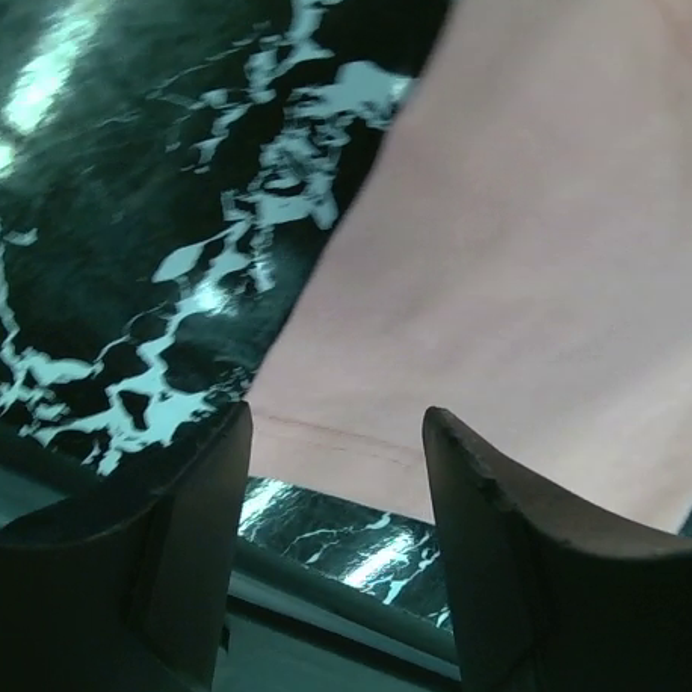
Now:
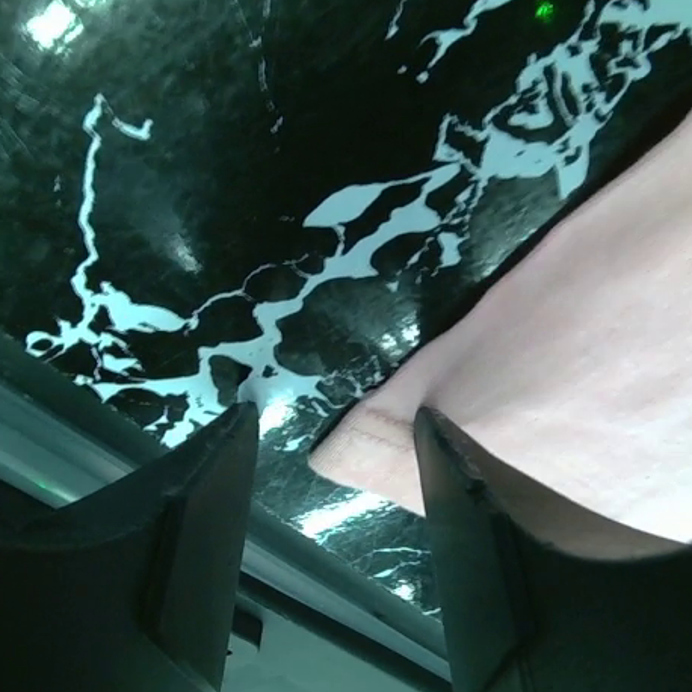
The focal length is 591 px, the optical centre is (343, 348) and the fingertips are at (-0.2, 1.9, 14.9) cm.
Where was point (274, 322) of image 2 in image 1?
[156, 356]
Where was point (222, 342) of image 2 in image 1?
[124, 378]
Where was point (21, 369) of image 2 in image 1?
out of view
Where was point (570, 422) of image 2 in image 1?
[401, 390]
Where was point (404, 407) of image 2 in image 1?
[273, 404]
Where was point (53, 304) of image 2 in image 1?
out of view
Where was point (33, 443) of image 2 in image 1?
out of view
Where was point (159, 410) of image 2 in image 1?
[89, 444]
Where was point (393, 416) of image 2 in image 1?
[267, 413]
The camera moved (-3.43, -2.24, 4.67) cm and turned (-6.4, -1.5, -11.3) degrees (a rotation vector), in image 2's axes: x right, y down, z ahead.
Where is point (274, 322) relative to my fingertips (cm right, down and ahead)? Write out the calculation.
In image 1: (156, 356)
Lens distortion: small
Corrected for the turn = (156, 356) rotated by (6.4, 1.5, 11.3) degrees = (180, 255)
Shift in x = 180 − 274 = -94 px
Pixels from centre = 180 − 343 = -163 px
Depth = (focal length × move right − pixels from centre × move ahead) ÷ shift = (591 × (-3.43) − (-163) × 4.67) ÷ (-94) = (-2027.13 − (-761.21)) ÷ (-94) = -1265.92 ÷ (-94) = 13.5 cm
Right of the camera = (x − centre x) × depth ÷ focal length = (274 − 343) × 13.5 ÷ 591 = -1.6 cm
Down from the camera = (y − centre y) × depth ÷ focal length = (322 − 348) × 13.5 ÷ 591 = -0.6 cm
From the fingertips = (right, down, depth) − fingertips = (-1.6, -0.6, 13.5) − (-0.2, 1.9, 14.9) = (-1.4, -2.5, -1.4) cm
Would closing now pinch that exact spot? no
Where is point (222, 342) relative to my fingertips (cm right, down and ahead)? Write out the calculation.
In image 1: (124, 378)
Lens distortion: small
Corrected for the turn = (124, 378) rotated by (6.4, 1.5, 11.3) degrees = (145, 271)
Shift in x = 145 − 222 = -77 px
Pixels from centre = 145 − 343 = -198 px
Depth = (focal length × move right − pixels from centre × move ahead) ÷ shift = (591 × (-3.43) − (-198) × 4.67) ÷ (-77) = (-2027.13 − (-924.66)) ÷ (-77) = -1102.47 ÷ (-77) = 14.3 cm
Right of the camera = (x − centre x) × depth ÷ focal length = (222 − 343) × 14.3 ÷ 591 = -2.9 cm
Down from the camera = (y − centre y) × depth ÷ focal length = (342 − 348) × 14.3 ÷ 591 = -0.1 cm
From the fingertips = (right, down, depth) − fingertips = (-2.9, -0.1, 14.3) − (-0.2, 1.9, 14.9) = (-2.7, -2.0, -0.6) cm
Would closing now pinch that exact spot? maybe
